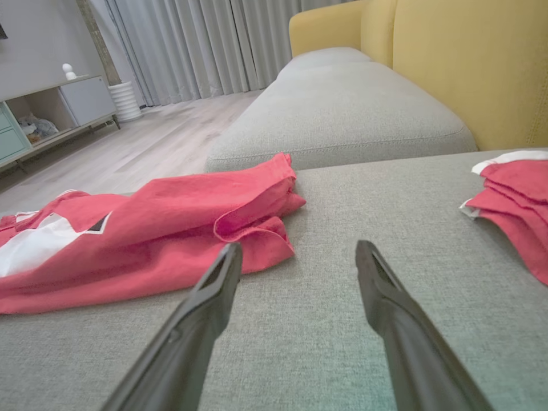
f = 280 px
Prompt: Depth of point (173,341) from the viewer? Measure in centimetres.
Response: 6.6 centimetres

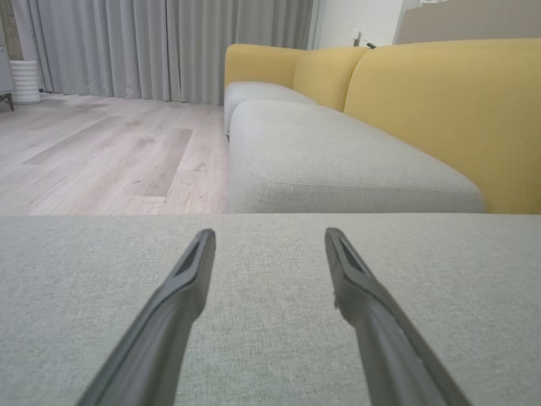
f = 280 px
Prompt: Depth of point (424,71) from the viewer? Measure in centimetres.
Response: 92.8 centimetres

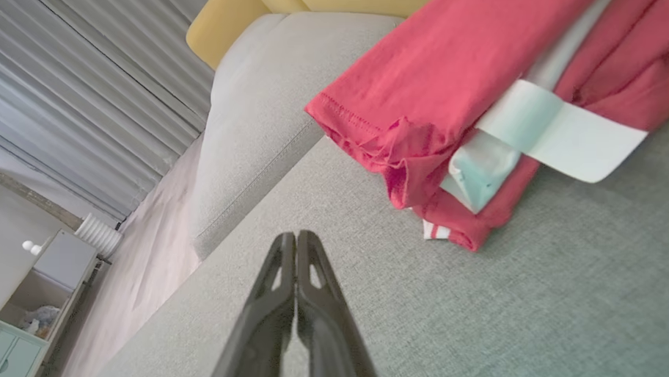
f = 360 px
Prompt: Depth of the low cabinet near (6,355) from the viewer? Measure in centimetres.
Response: 167.6 centimetres

